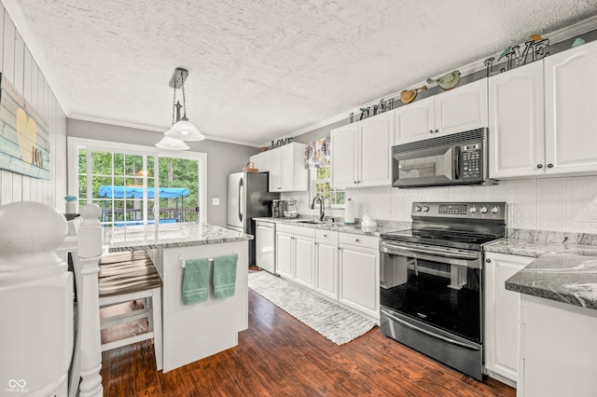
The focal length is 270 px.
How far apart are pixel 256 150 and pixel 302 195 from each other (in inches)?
68.4

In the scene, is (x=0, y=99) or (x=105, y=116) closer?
(x=0, y=99)

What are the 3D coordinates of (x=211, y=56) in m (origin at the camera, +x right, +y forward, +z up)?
(-0.73, 2.27, 1.19)

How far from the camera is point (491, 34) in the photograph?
1963 mm

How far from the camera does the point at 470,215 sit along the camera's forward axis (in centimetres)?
232

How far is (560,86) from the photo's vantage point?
67.5 inches

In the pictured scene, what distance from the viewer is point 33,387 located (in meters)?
0.41

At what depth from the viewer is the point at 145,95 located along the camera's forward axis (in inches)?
122

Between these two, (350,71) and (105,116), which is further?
(105,116)

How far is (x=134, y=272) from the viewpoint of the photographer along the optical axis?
2.11 meters

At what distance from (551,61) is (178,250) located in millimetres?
2742

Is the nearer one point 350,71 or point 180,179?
point 350,71

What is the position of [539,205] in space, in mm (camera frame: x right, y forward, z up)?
(1799, 2031, -52)

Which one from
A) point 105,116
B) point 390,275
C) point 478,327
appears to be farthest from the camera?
point 105,116

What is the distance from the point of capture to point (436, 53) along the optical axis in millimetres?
2221

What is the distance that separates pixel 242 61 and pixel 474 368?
2879mm

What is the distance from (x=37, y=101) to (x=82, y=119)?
5.80 ft

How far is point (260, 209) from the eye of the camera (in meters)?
4.71

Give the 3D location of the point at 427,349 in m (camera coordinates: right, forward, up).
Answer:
(0.96, 2.03, -1.12)

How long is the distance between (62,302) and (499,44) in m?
2.87

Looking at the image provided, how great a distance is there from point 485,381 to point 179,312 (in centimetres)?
209

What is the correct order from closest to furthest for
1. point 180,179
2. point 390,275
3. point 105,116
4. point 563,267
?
point 563,267 → point 390,275 → point 105,116 → point 180,179

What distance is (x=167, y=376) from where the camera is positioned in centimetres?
183
